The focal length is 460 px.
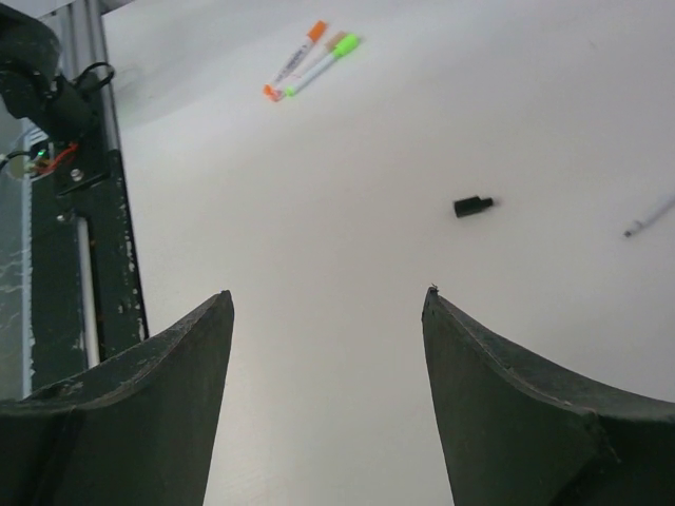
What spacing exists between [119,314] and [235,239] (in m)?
0.14

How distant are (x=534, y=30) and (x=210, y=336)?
521 mm

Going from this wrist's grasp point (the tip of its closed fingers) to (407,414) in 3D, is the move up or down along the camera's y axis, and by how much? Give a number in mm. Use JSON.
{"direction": "down", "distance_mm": 108}

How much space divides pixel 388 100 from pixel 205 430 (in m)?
0.44

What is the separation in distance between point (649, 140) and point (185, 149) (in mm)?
475

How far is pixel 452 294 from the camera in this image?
1.258 feet

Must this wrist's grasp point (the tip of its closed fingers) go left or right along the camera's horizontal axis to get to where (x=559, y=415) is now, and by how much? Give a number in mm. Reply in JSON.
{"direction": "right", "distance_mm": 34}

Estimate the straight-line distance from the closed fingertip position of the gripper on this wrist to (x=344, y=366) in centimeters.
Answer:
24.0

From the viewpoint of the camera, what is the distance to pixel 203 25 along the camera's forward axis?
0.63m

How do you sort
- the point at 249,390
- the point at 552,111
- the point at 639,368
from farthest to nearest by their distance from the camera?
the point at 552,111 > the point at 249,390 > the point at 639,368

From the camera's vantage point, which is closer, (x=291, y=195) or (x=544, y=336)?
(x=544, y=336)

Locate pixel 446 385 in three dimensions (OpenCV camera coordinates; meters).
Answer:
(0.028, 0.034, 0.118)

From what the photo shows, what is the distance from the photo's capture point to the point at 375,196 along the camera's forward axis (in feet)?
1.45

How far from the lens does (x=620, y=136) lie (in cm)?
41.4

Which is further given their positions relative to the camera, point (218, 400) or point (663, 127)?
point (663, 127)

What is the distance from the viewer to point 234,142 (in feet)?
1.69

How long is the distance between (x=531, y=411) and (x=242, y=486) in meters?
0.34

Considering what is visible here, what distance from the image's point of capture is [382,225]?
427mm

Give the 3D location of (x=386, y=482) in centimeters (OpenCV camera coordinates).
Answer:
(3.6, 16.8, 33.2)

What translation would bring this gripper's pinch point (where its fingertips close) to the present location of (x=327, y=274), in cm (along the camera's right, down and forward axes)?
(-0.6, 0.3, 26.8)

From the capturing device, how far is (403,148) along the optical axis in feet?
1.51

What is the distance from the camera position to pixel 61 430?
5.3 cm

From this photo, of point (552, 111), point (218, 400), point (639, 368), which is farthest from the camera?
point (552, 111)

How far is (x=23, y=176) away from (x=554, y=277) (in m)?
0.62

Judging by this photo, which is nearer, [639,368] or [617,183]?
[639,368]

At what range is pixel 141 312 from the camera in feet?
1.46

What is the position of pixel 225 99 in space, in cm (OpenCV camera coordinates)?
(-13.7, -18.7, 55.1)
